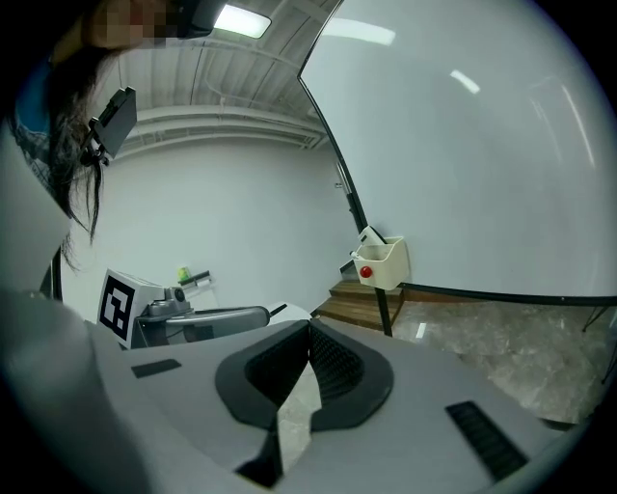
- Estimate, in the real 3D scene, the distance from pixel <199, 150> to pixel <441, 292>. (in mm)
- Roughly 2244 millimeters.
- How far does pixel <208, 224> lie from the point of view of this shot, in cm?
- Roughly 126.8 centimeters.
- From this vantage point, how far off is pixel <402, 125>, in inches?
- Roughly 9.2 inches.
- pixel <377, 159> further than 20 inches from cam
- No.
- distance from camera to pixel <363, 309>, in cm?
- Roughly 148.5 centimeters.
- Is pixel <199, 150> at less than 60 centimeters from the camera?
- No.
